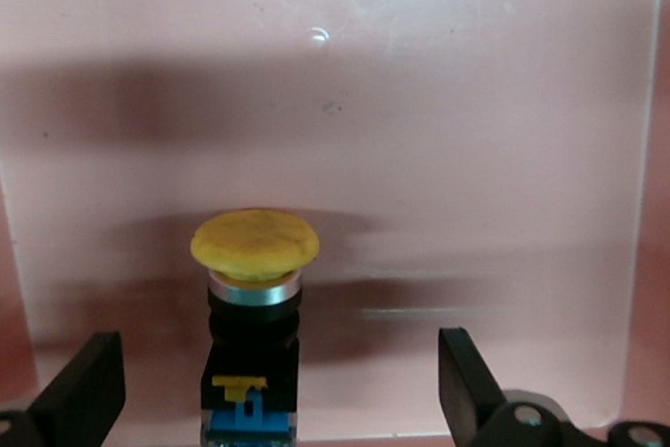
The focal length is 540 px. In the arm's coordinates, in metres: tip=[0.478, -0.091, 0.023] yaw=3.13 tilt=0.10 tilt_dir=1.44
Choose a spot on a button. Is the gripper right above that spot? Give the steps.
Button: at (253, 324)
Spot straight below the gripper: (281, 339)
Gap right in the image ≈ -0.008 m
Gap up in the image ≈ 0.008 m
Image right, in the arm's axes = (cos(yaw), sin(yaw)) = (cos(3.13), sin(3.13)) = (-1.000, 0.012)
Image up, in the arm's axes = (-sin(yaw), cos(yaw)) = (-0.012, -1.000)
Move = gap right · image right + gap up · image up = -0.008 · (-1.000, 0.012) + 0.008 · (-0.012, -1.000) = (0.008, -0.008) m
Goal = tip + move = (0.478, -0.091) + (0.008, -0.008) = (0.486, -0.099) m
Length of the move = √(0.008² + (-0.008)²) = 0.011 m
Lined up (within 0.02 m)? 0.011 < 0.02, so yes
